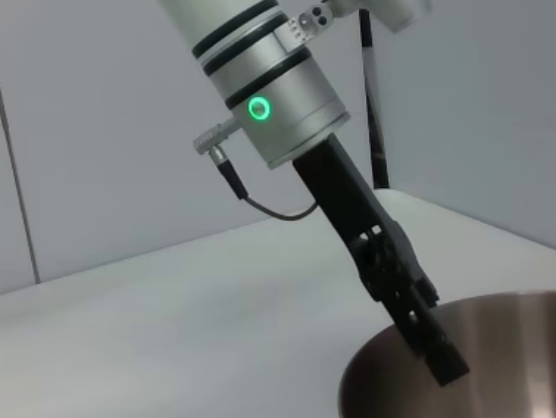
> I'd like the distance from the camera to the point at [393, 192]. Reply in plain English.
The point at [393, 192] sits 103.7 centimeters from the camera.
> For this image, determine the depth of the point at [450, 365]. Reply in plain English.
From the lens, the point at [450, 365] is about 49.5 centimeters away.
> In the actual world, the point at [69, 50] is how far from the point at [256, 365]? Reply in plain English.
The Euclidean distance from the point at [69, 50] to the point at [256, 365] measures 36.3 centimeters.
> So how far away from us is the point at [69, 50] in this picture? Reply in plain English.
The point at [69, 50] lies at roughly 84.4 centimeters from the camera.
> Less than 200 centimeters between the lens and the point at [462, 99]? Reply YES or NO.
YES
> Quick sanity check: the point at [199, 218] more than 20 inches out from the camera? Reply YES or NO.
YES
